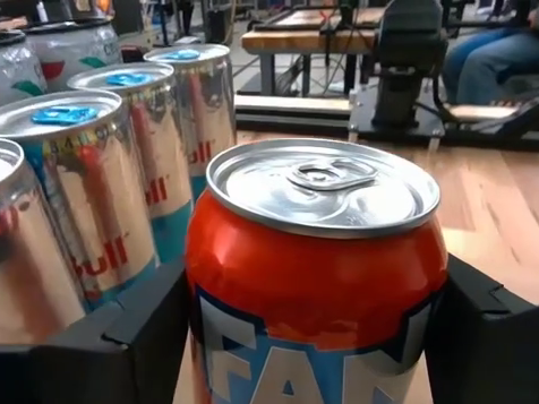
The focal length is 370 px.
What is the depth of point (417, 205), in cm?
7.8
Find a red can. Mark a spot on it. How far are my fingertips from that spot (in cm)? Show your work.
Where the fingertips would meet: pixel (277, 270), depth ≈ 11.0 cm
Red can: pixel (315, 282), depth ≈ 6.9 cm
Forward = object depth - fingertip depth = 6.9 - 11.0 = -4.1 cm
Right of the fingertips ≈ 0.3 cm
Down from the fingertips ≈ -0.5 cm
Total distance = √(forward² + right² + down²) = √((-4.1)² + 0.3² + (-0.5)²) = 4.1 cm
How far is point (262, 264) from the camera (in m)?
0.07
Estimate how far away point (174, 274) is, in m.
0.09
